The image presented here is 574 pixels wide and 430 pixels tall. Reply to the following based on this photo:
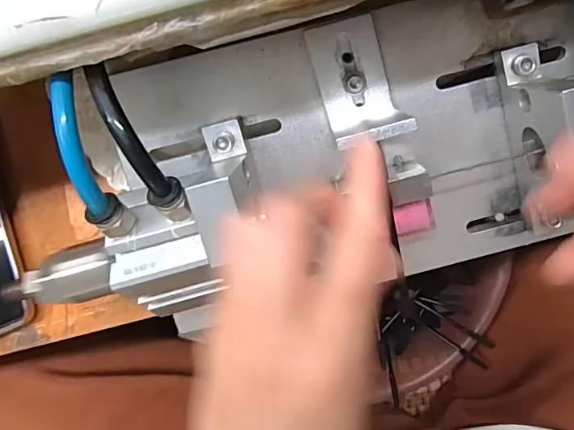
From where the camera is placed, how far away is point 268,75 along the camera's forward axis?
245 mm

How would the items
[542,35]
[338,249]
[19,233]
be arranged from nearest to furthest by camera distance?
[338,249], [542,35], [19,233]

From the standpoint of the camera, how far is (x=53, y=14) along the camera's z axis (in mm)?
165

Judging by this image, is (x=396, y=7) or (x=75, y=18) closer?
(x=75, y=18)

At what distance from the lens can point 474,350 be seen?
1.475 ft

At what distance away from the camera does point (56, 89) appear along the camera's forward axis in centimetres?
18.8

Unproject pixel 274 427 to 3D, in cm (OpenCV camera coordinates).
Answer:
(-0.2, 6.5, 15.4)

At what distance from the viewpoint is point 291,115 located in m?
0.250

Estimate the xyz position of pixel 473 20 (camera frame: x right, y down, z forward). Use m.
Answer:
(0.104, -0.108, 0.227)

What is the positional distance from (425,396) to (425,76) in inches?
15.11

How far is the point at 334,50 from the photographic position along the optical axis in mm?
232

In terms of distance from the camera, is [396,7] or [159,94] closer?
[396,7]

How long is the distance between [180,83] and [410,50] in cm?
13.2

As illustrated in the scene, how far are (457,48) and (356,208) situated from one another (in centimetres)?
13.6

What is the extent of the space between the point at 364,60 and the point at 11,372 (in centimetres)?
38.7

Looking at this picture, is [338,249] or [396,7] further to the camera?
[396,7]

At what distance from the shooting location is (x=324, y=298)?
5.95 inches

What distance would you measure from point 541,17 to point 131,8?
0.212 metres

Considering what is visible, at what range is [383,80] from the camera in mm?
236

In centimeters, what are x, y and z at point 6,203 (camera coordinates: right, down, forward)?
(-18.6, -1.2, 33.4)

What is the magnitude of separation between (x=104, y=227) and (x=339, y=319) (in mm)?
113

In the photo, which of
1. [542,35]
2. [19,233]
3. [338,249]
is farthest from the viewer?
[19,233]

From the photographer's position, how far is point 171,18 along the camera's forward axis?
0.553 ft
